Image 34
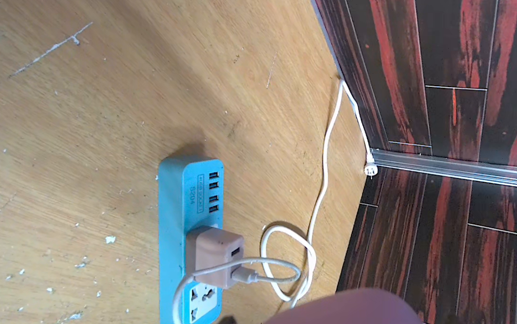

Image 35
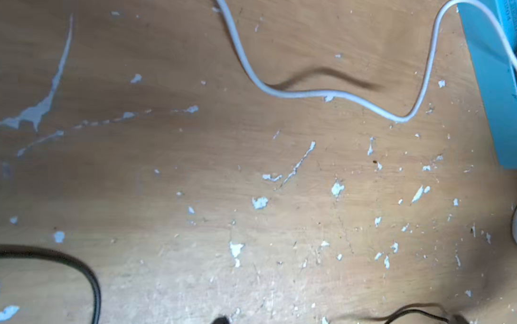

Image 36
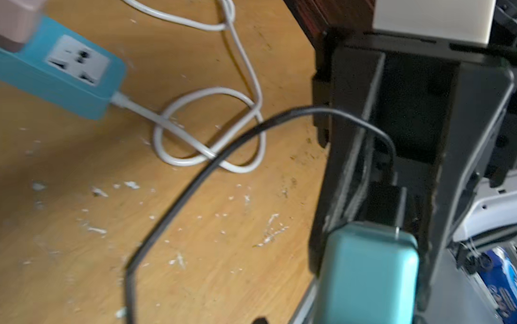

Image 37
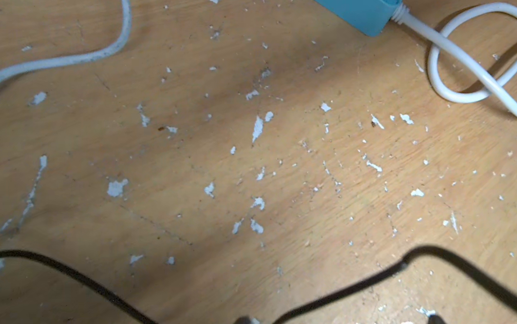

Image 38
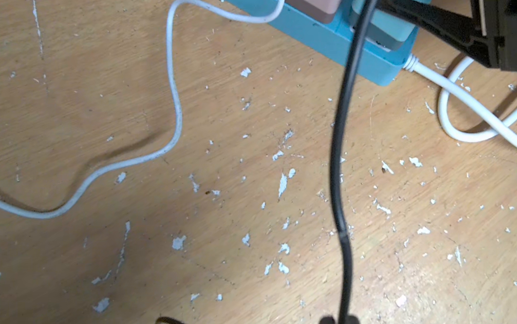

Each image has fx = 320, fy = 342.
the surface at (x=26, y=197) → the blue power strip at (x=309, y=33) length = 199 millimeters
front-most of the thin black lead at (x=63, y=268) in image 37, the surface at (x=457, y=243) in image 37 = the thin black lead at (x=63, y=268) in image 37
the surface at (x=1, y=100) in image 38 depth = 234 millimeters
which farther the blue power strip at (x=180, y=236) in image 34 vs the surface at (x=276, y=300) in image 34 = the surface at (x=276, y=300) in image 34
